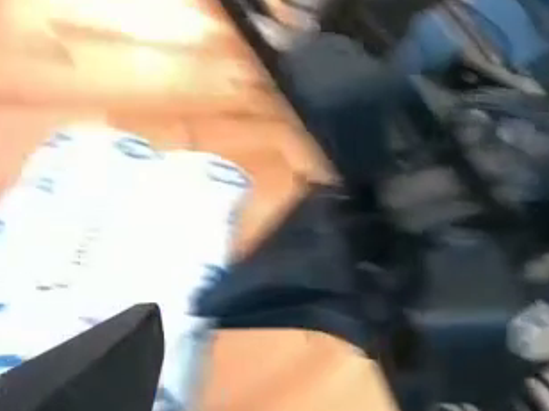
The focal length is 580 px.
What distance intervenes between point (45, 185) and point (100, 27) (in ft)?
0.681

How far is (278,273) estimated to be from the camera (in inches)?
9.63

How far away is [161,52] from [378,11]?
0.235 metres

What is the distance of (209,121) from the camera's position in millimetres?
551

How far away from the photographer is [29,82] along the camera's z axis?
0.407 metres

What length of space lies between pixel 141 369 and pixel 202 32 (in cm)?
58.6

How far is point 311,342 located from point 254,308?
9.29 inches

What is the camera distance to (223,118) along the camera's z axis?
0.574 metres

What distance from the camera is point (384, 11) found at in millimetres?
617

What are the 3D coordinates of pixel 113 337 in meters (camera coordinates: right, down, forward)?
(-0.025, 0.021, 0.090)

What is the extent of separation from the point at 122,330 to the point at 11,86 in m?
0.347

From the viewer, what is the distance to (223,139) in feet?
1.812

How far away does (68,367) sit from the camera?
78 mm

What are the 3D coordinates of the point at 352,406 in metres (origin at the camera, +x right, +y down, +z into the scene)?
(0.065, 0.169, 0.472)

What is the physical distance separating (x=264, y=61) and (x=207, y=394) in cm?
45.0

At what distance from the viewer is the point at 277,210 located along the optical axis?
1.823 feet

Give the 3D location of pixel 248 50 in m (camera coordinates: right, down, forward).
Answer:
(-0.029, -0.183, 0.698)

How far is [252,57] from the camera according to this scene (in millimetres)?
695
